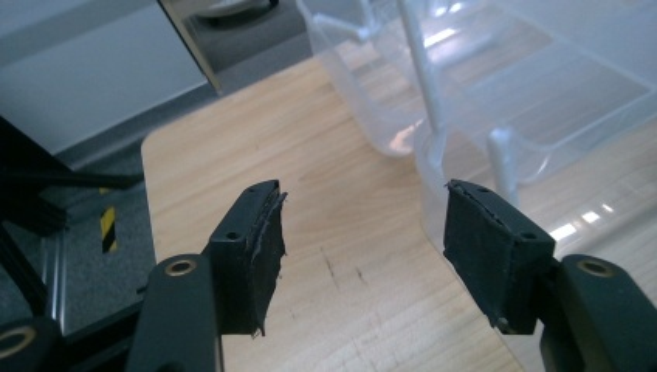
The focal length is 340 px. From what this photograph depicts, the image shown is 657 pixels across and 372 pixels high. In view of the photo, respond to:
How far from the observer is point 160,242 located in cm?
33.9

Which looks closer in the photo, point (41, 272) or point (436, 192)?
point (436, 192)

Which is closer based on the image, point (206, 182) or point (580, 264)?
point (580, 264)

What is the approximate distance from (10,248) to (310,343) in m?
1.17

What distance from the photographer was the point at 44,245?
116.5cm

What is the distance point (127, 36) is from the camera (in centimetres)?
116.3

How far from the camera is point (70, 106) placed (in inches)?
48.72

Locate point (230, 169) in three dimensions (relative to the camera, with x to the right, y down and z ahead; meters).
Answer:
(-0.110, -0.017, 0.375)

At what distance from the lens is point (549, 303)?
70 millimetres

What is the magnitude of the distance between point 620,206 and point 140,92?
4.862ft

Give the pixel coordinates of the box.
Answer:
(544,101)

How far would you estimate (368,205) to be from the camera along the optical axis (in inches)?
12.41

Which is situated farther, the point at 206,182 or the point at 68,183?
the point at 68,183

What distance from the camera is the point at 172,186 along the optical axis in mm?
378

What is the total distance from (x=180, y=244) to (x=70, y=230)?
1.15 meters

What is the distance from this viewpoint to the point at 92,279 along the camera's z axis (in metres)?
1.05

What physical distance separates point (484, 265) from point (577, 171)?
0.28m

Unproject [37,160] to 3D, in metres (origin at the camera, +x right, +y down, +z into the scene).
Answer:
(-0.945, -0.080, 1.082)
